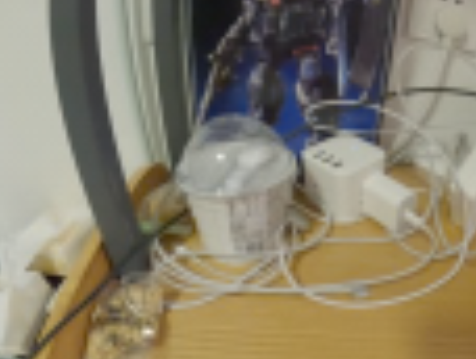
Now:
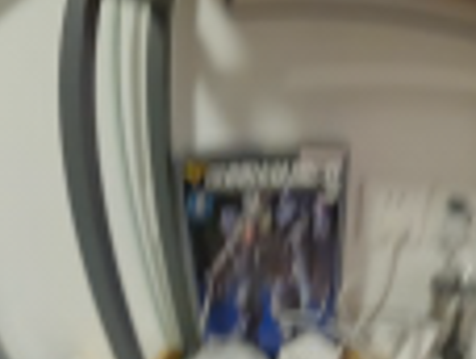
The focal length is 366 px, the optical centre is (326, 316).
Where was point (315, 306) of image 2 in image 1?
[354, 94]
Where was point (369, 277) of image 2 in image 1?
[416, 83]
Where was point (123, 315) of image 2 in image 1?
[89, 59]
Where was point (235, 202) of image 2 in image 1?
out of view
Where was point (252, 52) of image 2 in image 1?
out of view
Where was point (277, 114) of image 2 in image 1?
out of view
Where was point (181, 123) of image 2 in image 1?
out of view
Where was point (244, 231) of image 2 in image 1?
out of view
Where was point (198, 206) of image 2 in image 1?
out of view
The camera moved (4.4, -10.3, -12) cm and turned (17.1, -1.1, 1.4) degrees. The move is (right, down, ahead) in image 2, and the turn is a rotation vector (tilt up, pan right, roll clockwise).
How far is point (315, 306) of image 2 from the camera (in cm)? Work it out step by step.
Match in image 1: (354, 94)
Lens distortion: too large to triangulate
Estimated depth: about 47.3 cm
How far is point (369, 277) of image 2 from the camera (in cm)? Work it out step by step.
Match in image 1: (416, 83)
Lens distortion: too large to triangulate
Estimated depth: about 54.3 cm
